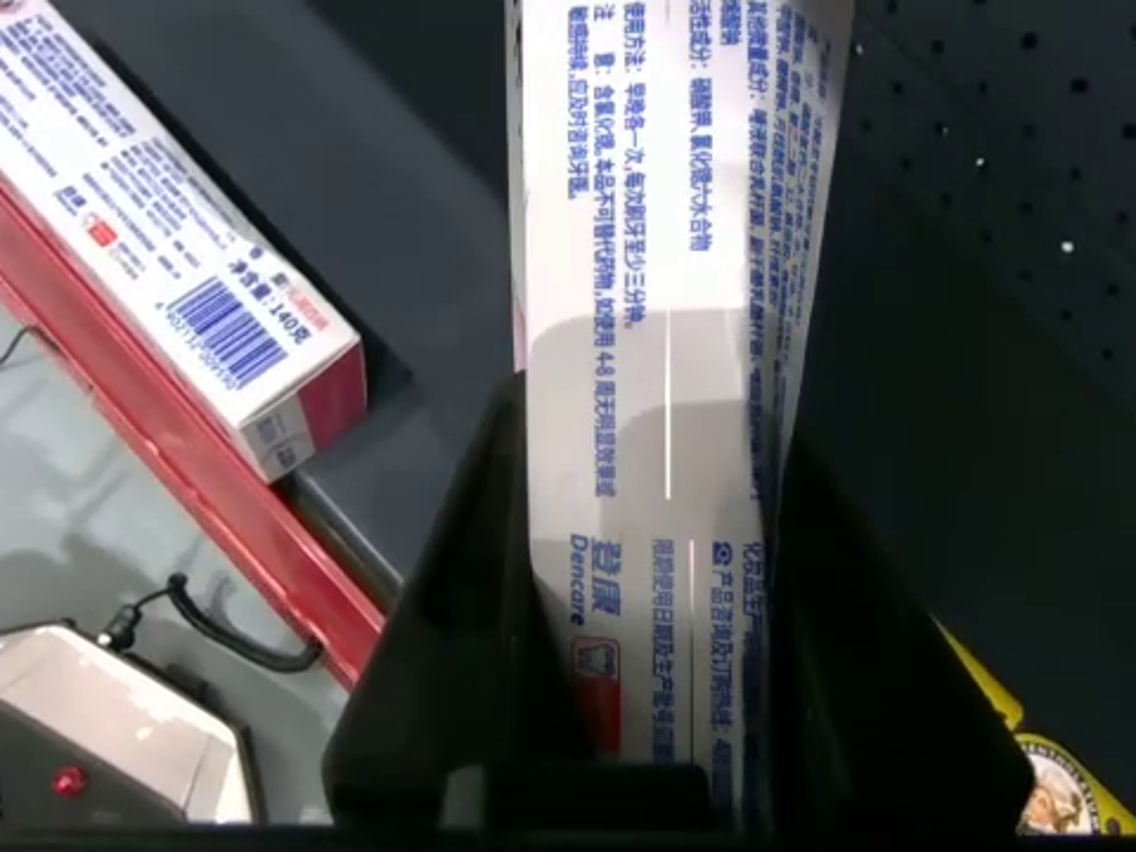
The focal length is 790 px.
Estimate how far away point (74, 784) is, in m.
0.81
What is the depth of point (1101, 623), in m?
0.32
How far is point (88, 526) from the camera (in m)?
1.08
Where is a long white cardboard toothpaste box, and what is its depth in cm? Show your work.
Pixel: (226, 308)
Endpoints: (64, 243), (176, 144)
Size in the image = √((176 − 64)² + (243 − 144)²) = 149 px
Actual size ≈ 4.3 cm
Depth = focal length × actual size ÷ size in the image = 790 × 4.3 ÷ 149 = 22.8 cm
